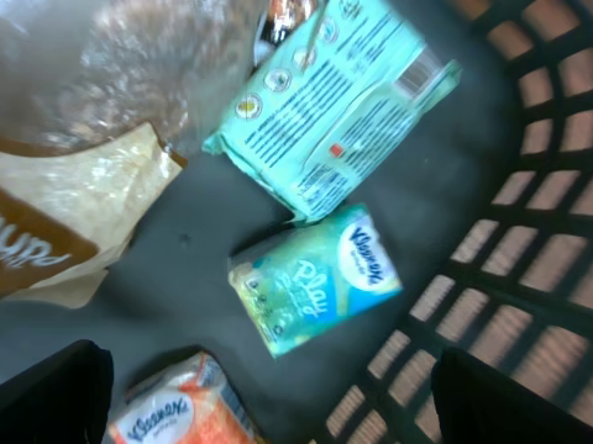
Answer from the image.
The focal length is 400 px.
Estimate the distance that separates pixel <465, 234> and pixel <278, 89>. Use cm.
13.0 cm
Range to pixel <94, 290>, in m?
0.200 m
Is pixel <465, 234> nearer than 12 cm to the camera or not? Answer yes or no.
No
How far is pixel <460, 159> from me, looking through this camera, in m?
0.227 m
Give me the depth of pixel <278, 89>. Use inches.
7.4 in
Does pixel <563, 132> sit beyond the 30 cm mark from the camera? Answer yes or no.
No
